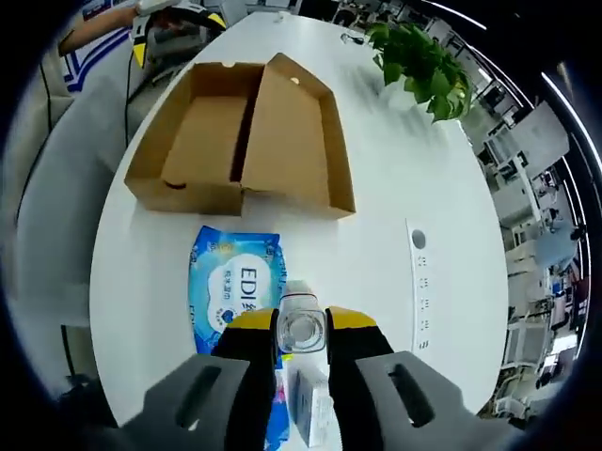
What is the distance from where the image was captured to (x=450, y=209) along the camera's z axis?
1.329 ft

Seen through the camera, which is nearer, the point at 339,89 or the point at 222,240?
the point at 222,240

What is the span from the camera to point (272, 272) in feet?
0.74

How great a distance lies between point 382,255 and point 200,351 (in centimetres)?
30.2

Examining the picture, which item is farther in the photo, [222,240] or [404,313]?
[404,313]

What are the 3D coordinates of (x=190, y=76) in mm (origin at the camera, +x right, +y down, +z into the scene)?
(-222, -290, 268)

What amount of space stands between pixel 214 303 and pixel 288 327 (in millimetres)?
135

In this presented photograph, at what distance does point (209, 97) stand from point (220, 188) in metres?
0.31

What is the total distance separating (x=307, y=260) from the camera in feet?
0.91

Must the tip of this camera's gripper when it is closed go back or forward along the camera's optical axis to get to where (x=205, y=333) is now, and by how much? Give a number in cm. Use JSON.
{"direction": "forward", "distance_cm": 5.0}

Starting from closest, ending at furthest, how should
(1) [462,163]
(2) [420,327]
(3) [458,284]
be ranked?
(2) [420,327] → (3) [458,284] → (1) [462,163]

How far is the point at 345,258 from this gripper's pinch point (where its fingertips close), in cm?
17.4

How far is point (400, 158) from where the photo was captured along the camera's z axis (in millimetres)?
412

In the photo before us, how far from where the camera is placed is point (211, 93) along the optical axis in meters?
0.34

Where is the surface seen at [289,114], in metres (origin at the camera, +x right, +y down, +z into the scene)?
(-0.021, -0.179, 0.294)

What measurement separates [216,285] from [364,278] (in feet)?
0.70

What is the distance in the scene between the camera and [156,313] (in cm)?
19.8

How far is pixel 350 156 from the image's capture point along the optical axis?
369 mm

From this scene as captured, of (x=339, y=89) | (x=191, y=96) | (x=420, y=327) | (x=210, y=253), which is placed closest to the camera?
(x=210, y=253)

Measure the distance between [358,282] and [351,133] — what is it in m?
0.31

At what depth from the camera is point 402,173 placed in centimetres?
39.4

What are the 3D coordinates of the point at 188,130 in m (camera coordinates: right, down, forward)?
(-0.215, -0.174, 0.302)

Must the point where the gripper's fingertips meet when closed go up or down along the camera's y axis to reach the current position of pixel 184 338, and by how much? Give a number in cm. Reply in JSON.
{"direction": "down", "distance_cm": 10.2}

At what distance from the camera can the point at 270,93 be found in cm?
27.4

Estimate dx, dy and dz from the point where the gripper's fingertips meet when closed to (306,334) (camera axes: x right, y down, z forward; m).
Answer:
(-0.009, 0.006, -0.033)

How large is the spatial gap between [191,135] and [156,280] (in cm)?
25.6

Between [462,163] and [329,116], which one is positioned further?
[462,163]
